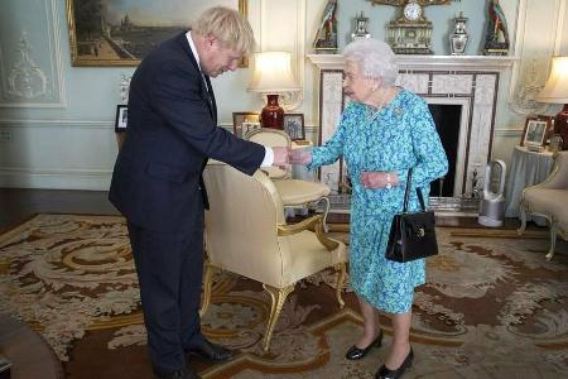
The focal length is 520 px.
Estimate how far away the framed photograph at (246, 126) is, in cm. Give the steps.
Endpoints: (232, 124), (261, 125)
Physical size ≈ 27.5 cm
Apparent size = sqrt((261 - 232)^2 + (125 - 124)^2) = 29 px
Depth = focal length * physical size / apparent size = 520 * 27.5 / 29 = 493.1 cm
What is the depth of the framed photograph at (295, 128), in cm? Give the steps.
Endpoints: (294, 113), (294, 140)
Physical size ≈ 26.7 cm
Apparent size = 140 - 113 = 27 px
Depth = focal length * physical size / apparent size = 520 * 26.7 / 27 = 514.2 cm
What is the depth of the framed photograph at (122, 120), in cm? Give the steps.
Endpoints: (122, 104), (120, 131)
Physical size ≈ 28.0 cm
Apparent size = sqrt((122 - 120)^2 + (131 - 104)^2) = 27 px
Depth = focal length * physical size / apparent size = 520 * 28.0 / 27 = 539.3 cm
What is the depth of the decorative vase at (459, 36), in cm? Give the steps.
Endpoints: (460, 11), (460, 54)
Physical size ≈ 39.2 cm
Apparent size = 54 - 11 = 43 px
Depth = focal length * physical size / apparent size = 520 * 39.2 / 43 = 474.0 cm
